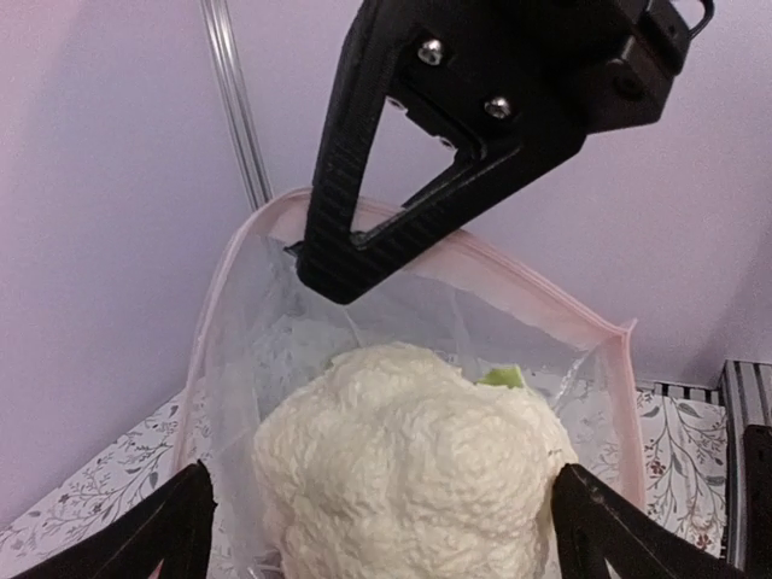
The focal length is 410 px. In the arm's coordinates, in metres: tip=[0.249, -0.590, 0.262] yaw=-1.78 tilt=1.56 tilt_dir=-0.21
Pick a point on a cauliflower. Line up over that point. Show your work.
Cauliflower: at (401, 469)
Where the gripper would land: (383, 492)
Offset right in the image ≈ 0.006 m
Offset up in the image ≈ -0.002 m
Image right, in the arm's axes = (cos(yaw), sin(yaw)) = (cos(-1.78), sin(-1.78)) = (-0.208, -0.978)
Image up, in the arm's axes = (-sin(yaw), cos(yaw)) = (0.978, -0.208)
Move = offset right × image right + offset up × image up = 0.006 × (-0.208, -0.978) + (-0.002) × (0.978, -0.208) = (-0.003, -0.005) m
New position = tip + move = (0.249, -0.590) + (-0.003, -0.005) = (0.246, -0.595) m
Distance to move = √((-0.003)² + (-0.005)²) = 0.006 m
Lined up to begin with (within 0.02 m)? 0.006 < 0.02, so yes
